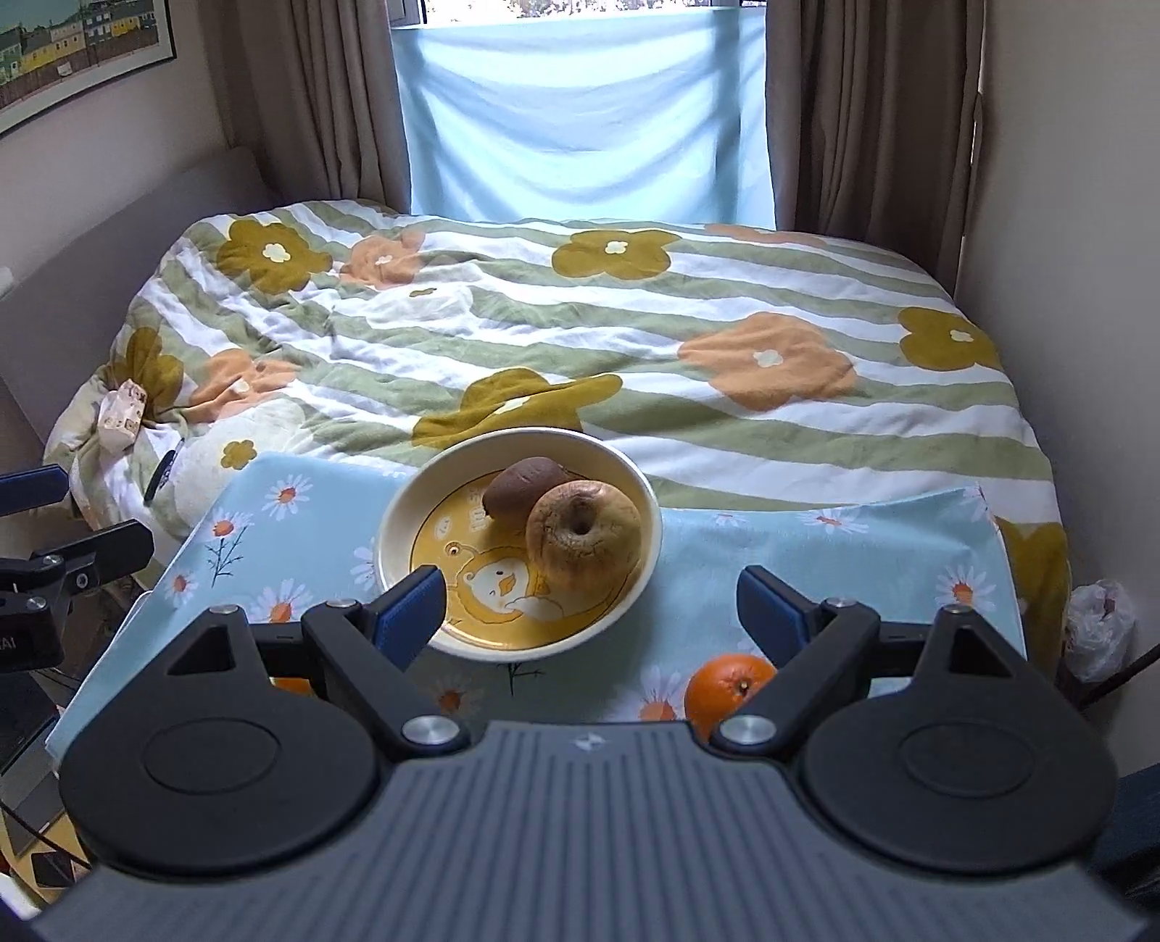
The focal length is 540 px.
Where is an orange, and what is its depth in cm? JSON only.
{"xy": [723, 682], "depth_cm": 26.7}
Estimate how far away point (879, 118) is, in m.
1.028
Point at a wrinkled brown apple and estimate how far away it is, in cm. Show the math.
Position in the image: (581, 531)
Opposite edges: (525, 535), (641, 535)
Apparent size = 641 - 525 = 116 px
True size ~ 7.1 cm
Depth = focal length * true size / apparent size = 540 * 7.1 / 116 = 33.1 cm
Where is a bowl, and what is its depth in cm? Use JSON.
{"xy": [408, 521], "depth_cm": 39.6}
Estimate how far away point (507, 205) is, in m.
1.585
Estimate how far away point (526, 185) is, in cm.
152.9
